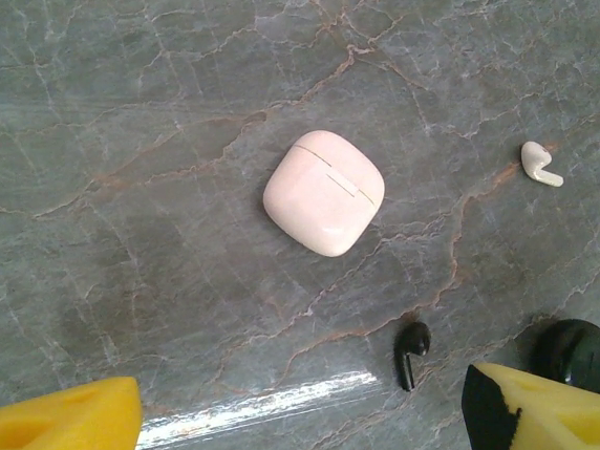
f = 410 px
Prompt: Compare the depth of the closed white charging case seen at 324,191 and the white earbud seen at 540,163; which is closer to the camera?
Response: closed white charging case

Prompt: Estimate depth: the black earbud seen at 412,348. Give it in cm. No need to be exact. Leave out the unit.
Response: 19

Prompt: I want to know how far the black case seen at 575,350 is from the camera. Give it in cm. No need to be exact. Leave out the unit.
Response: 21

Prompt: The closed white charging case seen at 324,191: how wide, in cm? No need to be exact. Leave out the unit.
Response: 4

